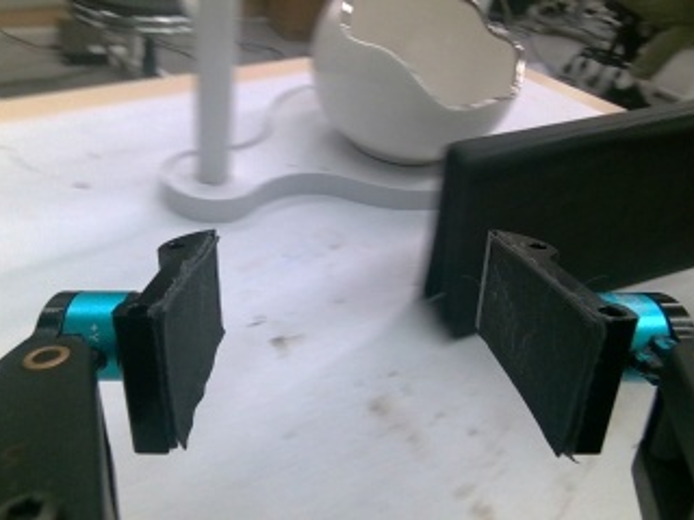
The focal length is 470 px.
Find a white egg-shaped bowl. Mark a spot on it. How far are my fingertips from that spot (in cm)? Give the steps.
Where the fingertips would meet: at (350, 291), depth ≈ 11.4 cm
White egg-shaped bowl: at (437, 109), depth ≈ 26.4 cm
Ahead = object depth - fingertip depth = 26.4 - 11.4 = 15.0 cm
Right of the fingertips ≈ 6.1 cm
Down from the fingertips ≈ -9.2 cm
Distance = √(ahead² + right² + down²) = √(15.0² + 6.1² + (-9.2)²) = 18.6 cm
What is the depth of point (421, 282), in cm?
25.4
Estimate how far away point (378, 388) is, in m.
0.20
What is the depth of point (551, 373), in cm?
7.8
